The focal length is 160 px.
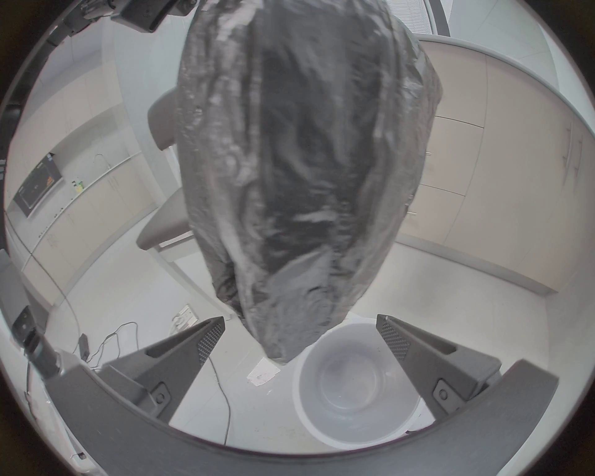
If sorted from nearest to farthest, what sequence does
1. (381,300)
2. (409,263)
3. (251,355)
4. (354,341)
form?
(354,341), (251,355), (381,300), (409,263)

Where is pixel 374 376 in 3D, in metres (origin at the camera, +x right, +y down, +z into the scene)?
(0.221, 0.400, 0.344)

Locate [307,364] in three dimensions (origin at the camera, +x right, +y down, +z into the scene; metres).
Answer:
(0.018, 0.230, 0.246)

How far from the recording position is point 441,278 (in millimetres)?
515

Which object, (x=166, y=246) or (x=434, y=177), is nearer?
(x=166, y=246)

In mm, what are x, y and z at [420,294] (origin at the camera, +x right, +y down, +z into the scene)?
(465, 213, 496)

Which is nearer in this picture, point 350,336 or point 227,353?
point 350,336

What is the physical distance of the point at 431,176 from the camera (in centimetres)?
40.3

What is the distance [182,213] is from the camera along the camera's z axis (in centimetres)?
28.6

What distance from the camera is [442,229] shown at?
473 millimetres

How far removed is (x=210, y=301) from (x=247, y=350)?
0.690ft

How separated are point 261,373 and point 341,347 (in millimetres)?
278

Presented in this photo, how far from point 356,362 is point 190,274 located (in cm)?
88.4

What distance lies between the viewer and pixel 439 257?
0.588 meters

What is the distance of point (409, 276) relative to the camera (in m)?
0.564

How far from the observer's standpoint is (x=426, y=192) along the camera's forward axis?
17.43 inches

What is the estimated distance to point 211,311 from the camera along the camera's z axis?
593mm

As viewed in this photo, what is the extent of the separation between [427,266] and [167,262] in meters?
0.919

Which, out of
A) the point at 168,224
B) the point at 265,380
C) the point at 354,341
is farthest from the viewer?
the point at 265,380

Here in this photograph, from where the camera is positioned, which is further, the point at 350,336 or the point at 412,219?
the point at 412,219

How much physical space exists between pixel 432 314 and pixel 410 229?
0.334m

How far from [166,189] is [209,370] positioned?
889 mm

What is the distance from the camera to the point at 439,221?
1.524 feet
